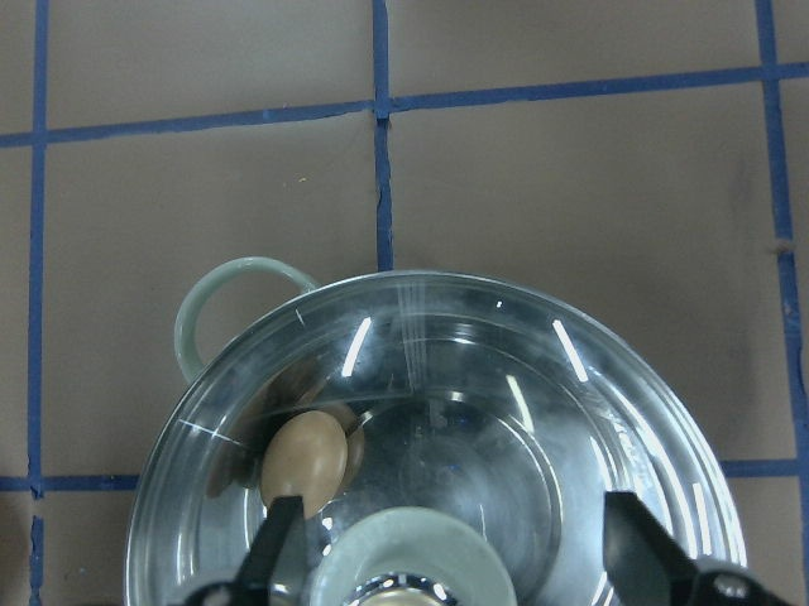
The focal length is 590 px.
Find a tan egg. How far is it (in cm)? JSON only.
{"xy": [307, 453], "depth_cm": 29.7}
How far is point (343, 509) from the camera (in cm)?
32.3
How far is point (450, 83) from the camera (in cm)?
38.1
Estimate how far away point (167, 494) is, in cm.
24.8
